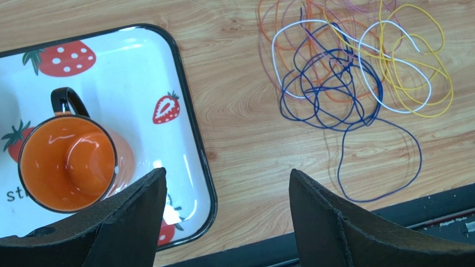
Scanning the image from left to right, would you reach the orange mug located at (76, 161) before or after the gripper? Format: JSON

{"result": "before"}

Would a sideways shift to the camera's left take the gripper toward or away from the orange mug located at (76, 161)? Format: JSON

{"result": "toward"}

